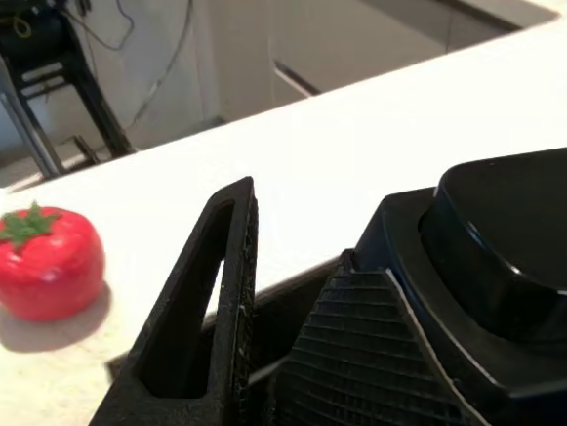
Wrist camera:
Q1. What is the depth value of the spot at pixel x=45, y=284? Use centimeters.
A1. 40.0 centimeters

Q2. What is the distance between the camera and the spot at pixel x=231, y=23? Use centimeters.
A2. 171.6 centimeters

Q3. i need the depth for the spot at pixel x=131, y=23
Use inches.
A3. 67.3 inches

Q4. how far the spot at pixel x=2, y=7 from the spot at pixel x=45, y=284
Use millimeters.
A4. 851 millimeters

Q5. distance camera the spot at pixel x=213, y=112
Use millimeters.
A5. 2039 millimeters

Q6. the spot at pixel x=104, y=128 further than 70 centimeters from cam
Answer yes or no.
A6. yes

